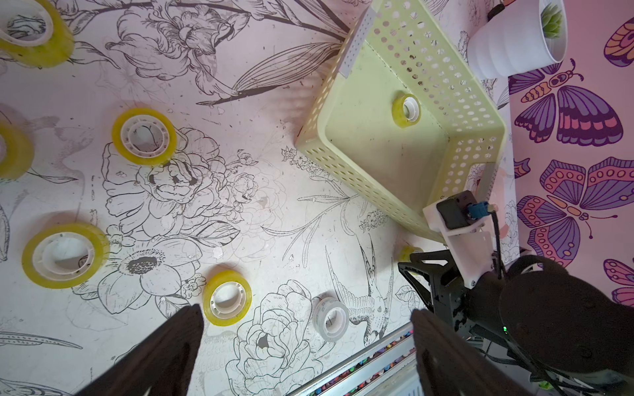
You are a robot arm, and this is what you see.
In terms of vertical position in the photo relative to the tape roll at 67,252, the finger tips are further down.
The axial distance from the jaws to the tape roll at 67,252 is 8 cm.
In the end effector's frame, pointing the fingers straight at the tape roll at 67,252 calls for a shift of 20 cm left and 4 cm down.
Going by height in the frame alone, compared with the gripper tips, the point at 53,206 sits higher.
